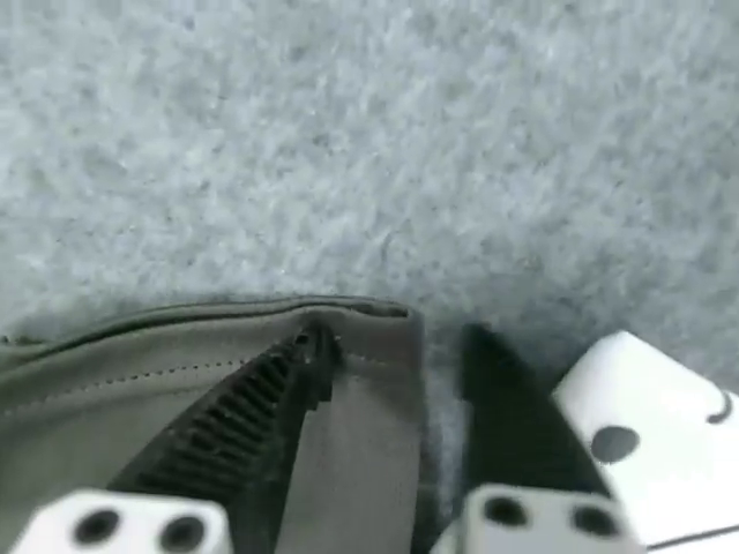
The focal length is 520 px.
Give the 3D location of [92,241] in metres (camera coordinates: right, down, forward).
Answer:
(-0.054, -0.006, 0.106)

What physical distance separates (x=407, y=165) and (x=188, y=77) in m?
0.041

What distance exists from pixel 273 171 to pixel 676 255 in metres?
0.078

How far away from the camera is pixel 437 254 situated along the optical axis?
10.5cm

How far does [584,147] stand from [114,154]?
0.085 m

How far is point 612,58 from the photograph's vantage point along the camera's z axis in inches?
3.45

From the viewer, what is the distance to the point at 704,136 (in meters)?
0.092

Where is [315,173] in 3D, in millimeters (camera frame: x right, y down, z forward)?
(-9, -18, 98)

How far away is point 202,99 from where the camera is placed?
0.093 meters

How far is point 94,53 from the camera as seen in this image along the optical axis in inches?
3.55

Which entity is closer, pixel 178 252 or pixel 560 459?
pixel 560 459

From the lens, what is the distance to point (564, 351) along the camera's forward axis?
0.358 ft

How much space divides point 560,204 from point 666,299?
0.099ft

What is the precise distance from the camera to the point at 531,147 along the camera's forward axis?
0.310 feet

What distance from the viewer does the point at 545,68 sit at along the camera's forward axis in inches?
3.50

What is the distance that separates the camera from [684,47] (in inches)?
3.40

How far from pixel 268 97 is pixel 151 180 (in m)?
0.028

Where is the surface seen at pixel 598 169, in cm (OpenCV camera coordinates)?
(4.3, -1.8, 9.5)

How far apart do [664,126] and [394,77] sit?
0.048m
